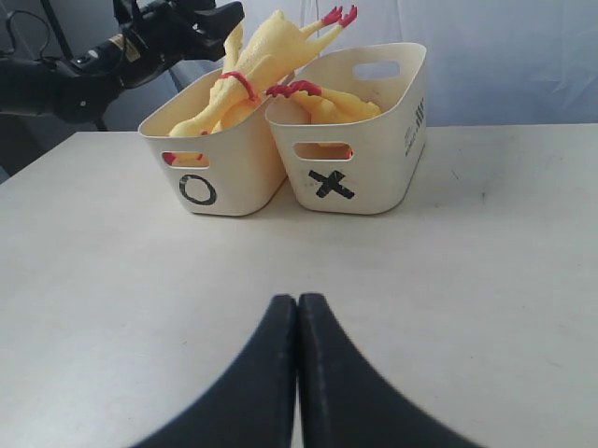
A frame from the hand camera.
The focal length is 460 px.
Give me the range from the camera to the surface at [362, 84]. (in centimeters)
74.3 cm
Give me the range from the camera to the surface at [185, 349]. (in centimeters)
49.8 cm
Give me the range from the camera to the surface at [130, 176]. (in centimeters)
88.0 cm
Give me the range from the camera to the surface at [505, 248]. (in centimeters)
50.5 cm
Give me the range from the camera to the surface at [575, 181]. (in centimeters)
56.6 cm
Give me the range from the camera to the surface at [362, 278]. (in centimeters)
52.0 cm
